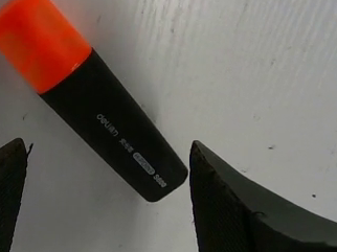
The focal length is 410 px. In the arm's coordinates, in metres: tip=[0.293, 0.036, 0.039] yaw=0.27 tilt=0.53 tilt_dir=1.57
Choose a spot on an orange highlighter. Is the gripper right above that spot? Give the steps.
Orange highlighter: at (86, 92)
Going straight down, the gripper lands at: (100, 131)
Offset right in the image ≈ -0.005 m
Offset up in the image ≈ 0.017 m
Image right, in the arm's axes = (cos(yaw), sin(yaw)) = (cos(0.27), sin(0.27)) = (0.964, 0.267)
Image up, in the arm's axes = (-sin(yaw), cos(yaw)) = (-0.267, 0.964)
Move = offset right × image right + offset up × image up = -0.005 × (0.964, 0.267) + 0.017 × (-0.267, 0.964) = (-0.009, 0.015) m
Goal = tip + move = (0.293, 0.036) + (-0.009, 0.015) = (0.284, 0.051) m
Distance to move = √((-0.009)² + 0.015²) = 0.017 m
Lined up (within 0.02 m)? 0.017 < 0.02, so yes
